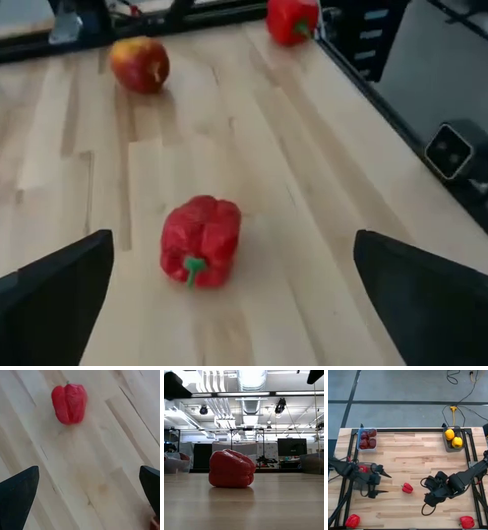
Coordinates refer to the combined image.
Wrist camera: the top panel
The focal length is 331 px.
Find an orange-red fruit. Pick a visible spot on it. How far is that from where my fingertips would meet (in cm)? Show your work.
Where the fingertips would meet: at (236, 244), depth ≈ 11.0 cm
Orange-red fruit: at (139, 64), depth ≈ 43.9 cm
Forward = object depth - fingertip depth = 43.9 - 11.0 = 32.9 cm
Right of the fingertips ≈ -9.9 cm
Down from the fingertips ≈ -18.2 cm
Total distance = √(forward² + right² + down²) = √(32.9² + (-9.9)² + (-18.2)²) = 38.9 cm
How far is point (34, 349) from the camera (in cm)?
6.6
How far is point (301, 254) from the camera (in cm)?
29.8
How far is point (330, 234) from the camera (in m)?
0.31
